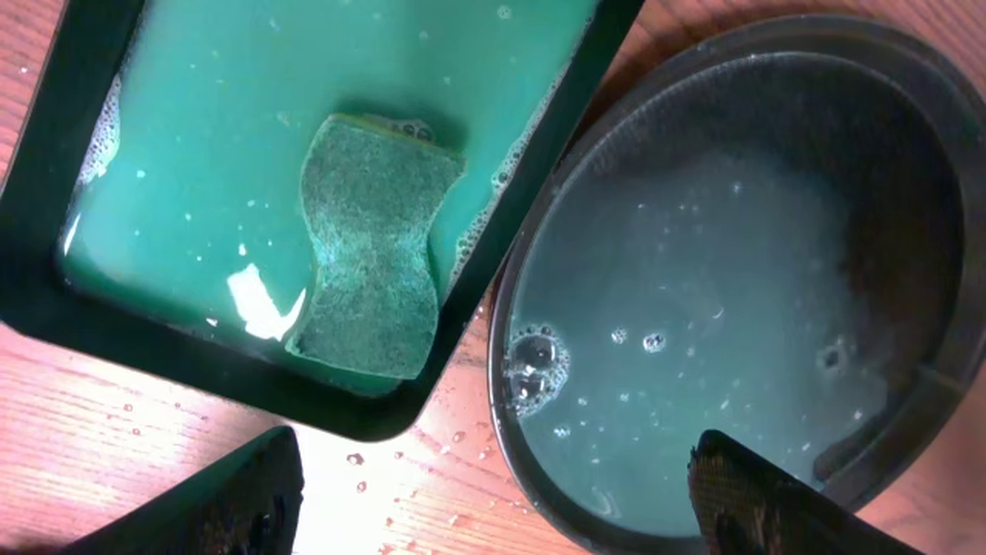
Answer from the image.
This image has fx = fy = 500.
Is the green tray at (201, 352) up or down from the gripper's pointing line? down
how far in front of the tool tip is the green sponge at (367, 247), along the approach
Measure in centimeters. 14 centimeters
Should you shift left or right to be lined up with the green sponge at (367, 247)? left
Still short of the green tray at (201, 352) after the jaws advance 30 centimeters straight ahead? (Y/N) N
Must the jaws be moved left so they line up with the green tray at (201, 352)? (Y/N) Y
